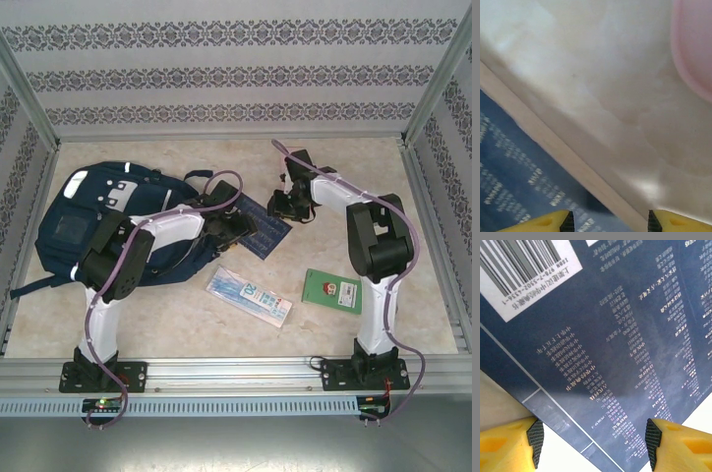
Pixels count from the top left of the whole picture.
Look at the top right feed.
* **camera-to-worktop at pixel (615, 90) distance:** 4in
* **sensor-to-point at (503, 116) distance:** 4in
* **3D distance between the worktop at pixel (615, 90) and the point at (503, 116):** 2in
